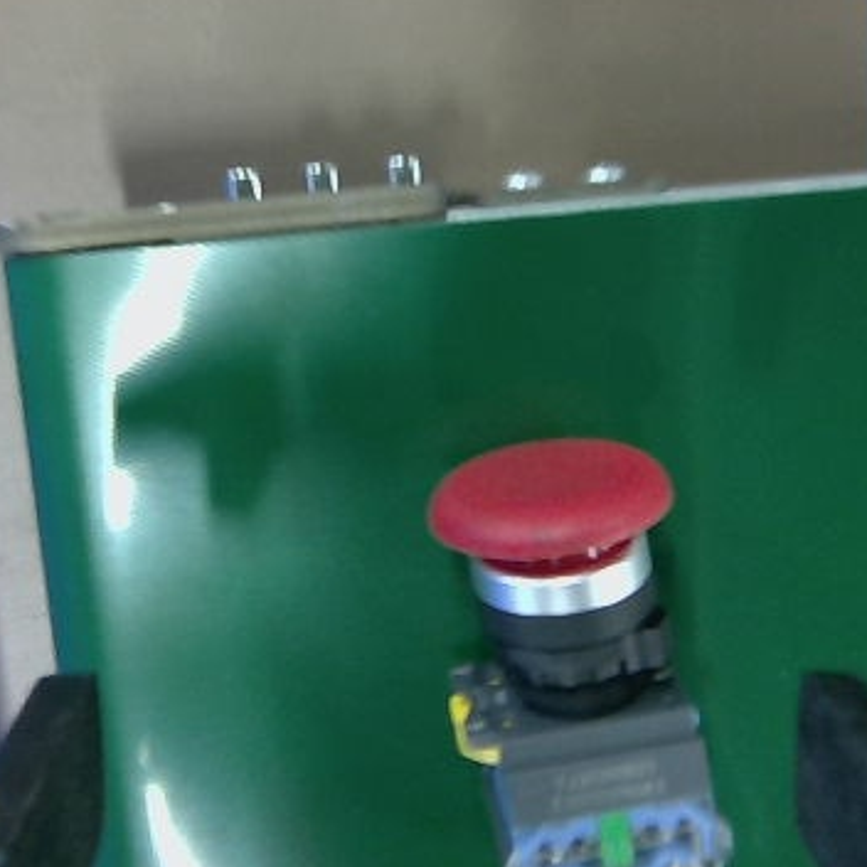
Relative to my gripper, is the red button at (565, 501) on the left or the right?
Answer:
right
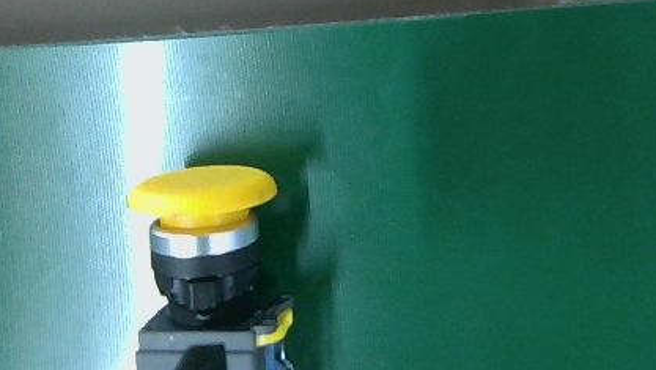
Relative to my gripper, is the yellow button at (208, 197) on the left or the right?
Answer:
left
